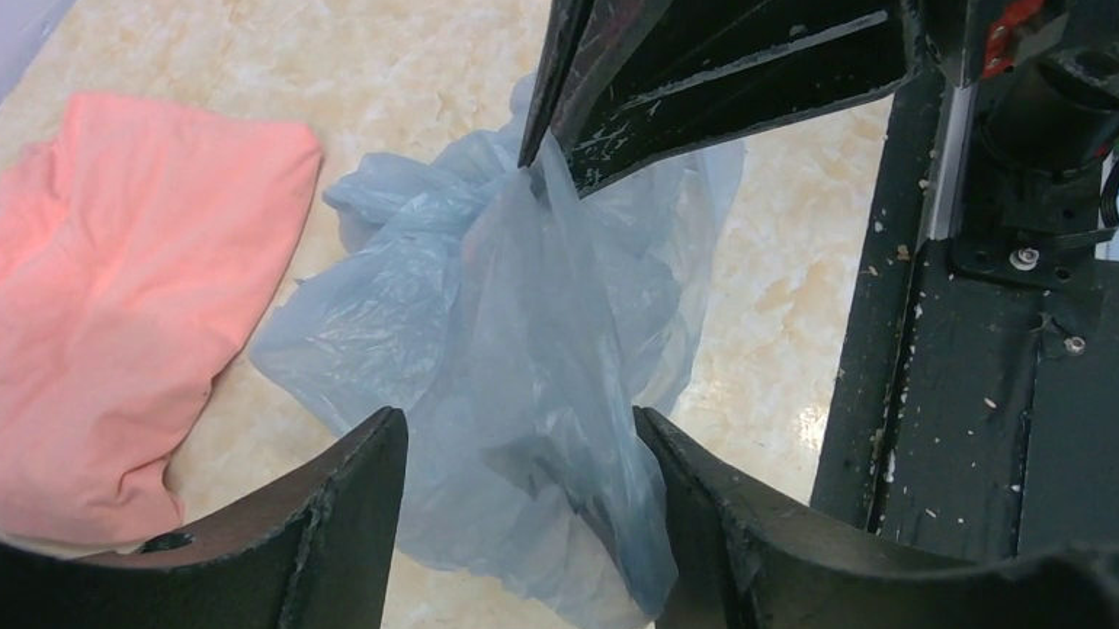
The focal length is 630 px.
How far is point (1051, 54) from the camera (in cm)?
30.6
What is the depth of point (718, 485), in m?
0.102
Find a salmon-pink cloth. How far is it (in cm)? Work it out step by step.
Pixel: (118, 285)
Opposite edges: (9, 532), (185, 106)
Span in pixels = sqrt((185 - 9)^2 + (532 - 106)^2) = 461 px
Real span ≈ 32.2 cm
Distance = focal length * real span / span in pixels = 630 * 32.2 / 461 = 44.0 cm
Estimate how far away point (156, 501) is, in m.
0.373
